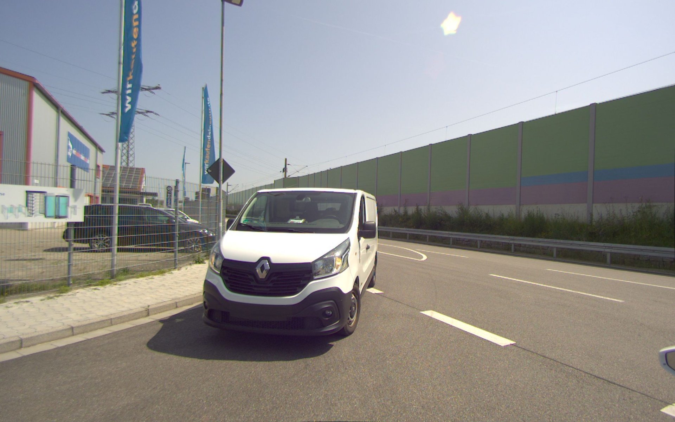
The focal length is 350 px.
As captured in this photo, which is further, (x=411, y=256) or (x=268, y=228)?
(x=411, y=256)

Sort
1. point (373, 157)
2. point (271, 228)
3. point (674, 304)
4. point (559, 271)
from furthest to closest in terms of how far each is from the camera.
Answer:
point (373, 157), point (559, 271), point (674, 304), point (271, 228)

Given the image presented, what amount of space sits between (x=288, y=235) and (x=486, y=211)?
64.0ft

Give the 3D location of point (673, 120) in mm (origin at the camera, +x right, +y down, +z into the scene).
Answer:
(13317, -3583, 13849)

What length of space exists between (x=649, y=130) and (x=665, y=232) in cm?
426

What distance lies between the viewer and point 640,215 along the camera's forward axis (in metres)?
14.6

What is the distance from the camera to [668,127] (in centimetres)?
1395

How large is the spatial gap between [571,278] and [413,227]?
1468cm

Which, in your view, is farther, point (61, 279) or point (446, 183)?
point (446, 183)

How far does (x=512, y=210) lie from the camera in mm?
20013

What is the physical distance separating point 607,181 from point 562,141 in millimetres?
2927

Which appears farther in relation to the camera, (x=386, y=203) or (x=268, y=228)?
(x=386, y=203)

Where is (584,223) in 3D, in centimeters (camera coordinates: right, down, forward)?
(1122, 44, 1588)

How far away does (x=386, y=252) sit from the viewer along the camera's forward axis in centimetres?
1324

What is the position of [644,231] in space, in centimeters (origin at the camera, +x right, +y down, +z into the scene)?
(1223, 70, 1388)

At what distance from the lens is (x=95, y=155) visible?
34.1 m

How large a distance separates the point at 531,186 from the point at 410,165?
1083 centimetres

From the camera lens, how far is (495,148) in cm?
2116

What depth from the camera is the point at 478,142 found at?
2231 cm

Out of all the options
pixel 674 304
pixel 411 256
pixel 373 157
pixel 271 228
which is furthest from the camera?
pixel 373 157

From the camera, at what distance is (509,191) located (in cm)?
2022

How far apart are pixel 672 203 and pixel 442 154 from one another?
13.5 m

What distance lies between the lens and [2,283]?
5.90 metres
